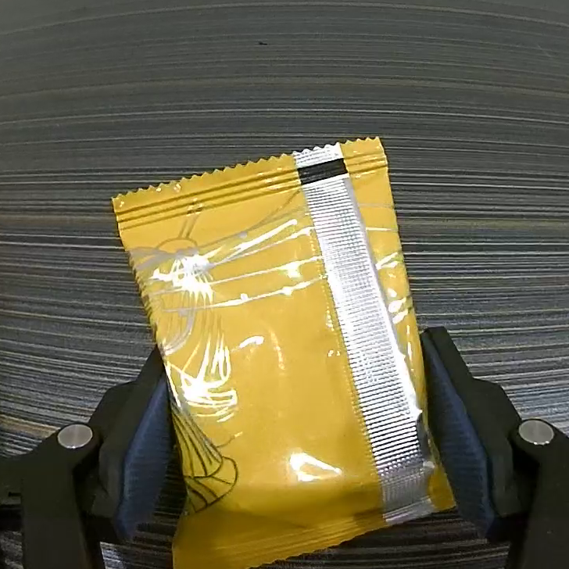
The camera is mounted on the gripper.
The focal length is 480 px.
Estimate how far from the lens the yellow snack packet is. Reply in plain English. Approximately 10.3 cm.
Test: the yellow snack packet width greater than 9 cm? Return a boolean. False
